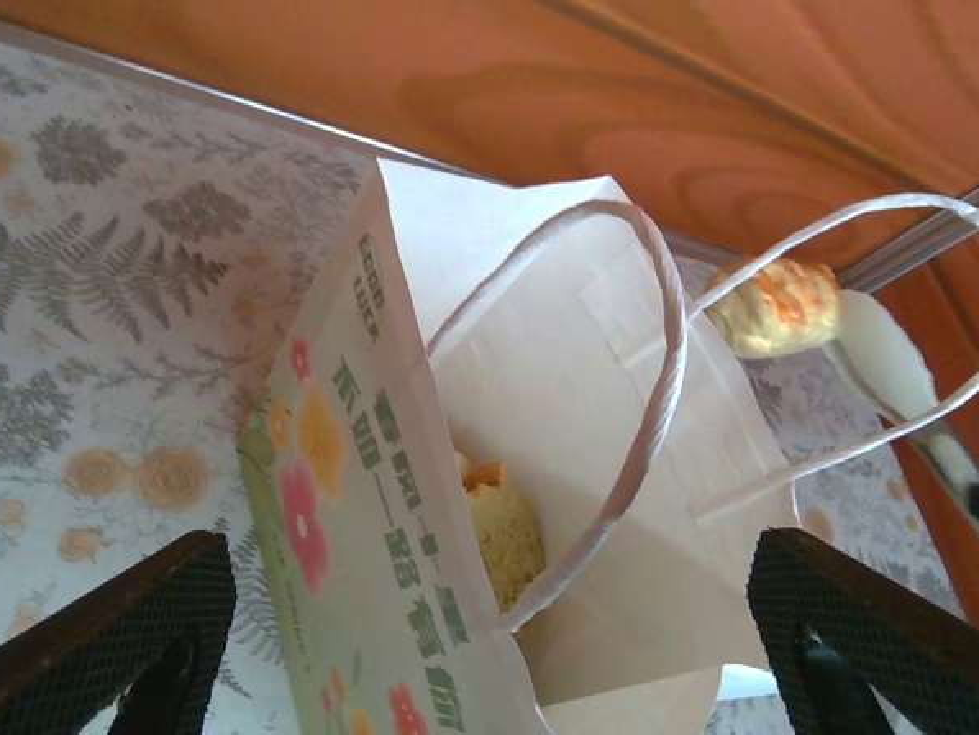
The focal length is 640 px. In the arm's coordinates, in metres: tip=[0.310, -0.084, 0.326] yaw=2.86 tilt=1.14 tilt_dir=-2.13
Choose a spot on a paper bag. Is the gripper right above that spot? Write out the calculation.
Paper bag: pixel (399, 645)
Going straight down, the gripper lands at: (173, 713)
Error right in the picture ≈ 0.051 m
Error up in the picture ≈ 0.013 m
Picture right, in the arm's axes = (cos(yaw), sin(yaw)) = (cos(2.86), sin(2.86)) = (-0.961, 0.278)
Picture up, in the arm's axes = (-sin(yaw), cos(yaw)) = (-0.278, -0.961)
Move = error right * picture right + error up * picture up = 0.051 * (-0.961, 0.278) + 0.013 * (-0.278, -0.961) = (-0.053, 0.002) m
New position = tip + move = (0.310, -0.084) + (-0.053, 0.002) = (0.257, -0.082) m
Length of the move = sqrt((-0.053)^2 + 0.002^2) = 0.053 m
Lined up (within 0.02 m)? 0.053 >= 0.02, so no
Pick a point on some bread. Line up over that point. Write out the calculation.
Bread: pixel (784, 309)
Going straight down, the gripper lands at: (173, 713)
Error right in the picture ≈ 0.249 m
Error up in the picture ≈ 0.197 m
Picture right, in the arm's axes = (cos(yaw), sin(yaw)) = (cos(2.86), sin(2.86)) = (-0.961, 0.278)
Picture up, in the arm's axes = (-sin(yaw), cos(yaw)) = (-0.278, -0.961)
Move = error right * picture right + error up * picture up = 0.249 * (-0.961, 0.278) + 0.197 * (-0.278, -0.961) = (-0.294, -0.120) m
New position = tip + move = (0.310, -0.084) + (-0.294, -0.120) = (0.016, -0.204) m
Length of the move = sqrt((-0.294)^2 + (-0.120)^2) = 0.318 m
Lined up already (within 0.02 m)? 0.318 >= 0.02, so no
